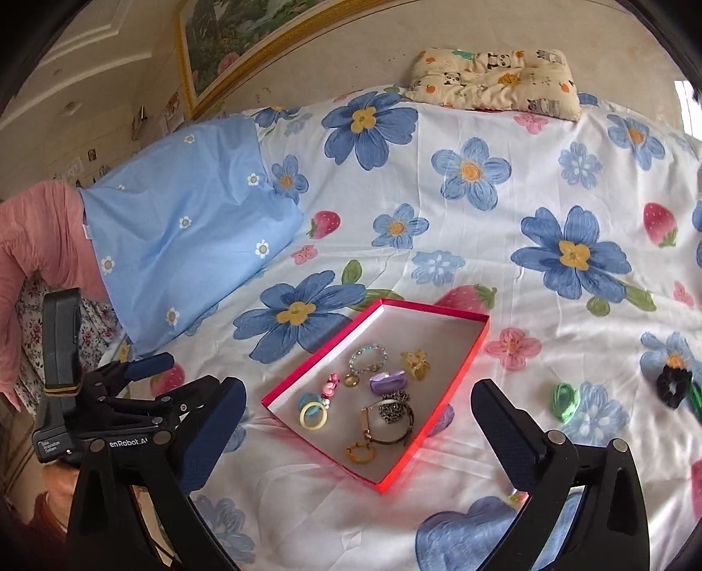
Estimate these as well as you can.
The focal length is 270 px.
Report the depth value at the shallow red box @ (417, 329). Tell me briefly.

It's roughly 43.0 centimetres from the lens.

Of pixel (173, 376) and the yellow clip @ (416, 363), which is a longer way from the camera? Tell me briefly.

Pixel (173, 376) is the more distant one.

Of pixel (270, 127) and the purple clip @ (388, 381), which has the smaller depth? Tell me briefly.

The purple clip @ (388, 381), it seems.

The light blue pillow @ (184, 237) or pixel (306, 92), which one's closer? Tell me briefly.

The nearer one is the light blue pillow @ (184, 237).

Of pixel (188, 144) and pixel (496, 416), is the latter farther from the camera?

no

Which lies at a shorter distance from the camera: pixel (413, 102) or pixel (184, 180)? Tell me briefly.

Pixel (413, 102).

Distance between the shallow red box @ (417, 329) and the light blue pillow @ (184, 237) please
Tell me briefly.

About 71.7 centimetres apart.

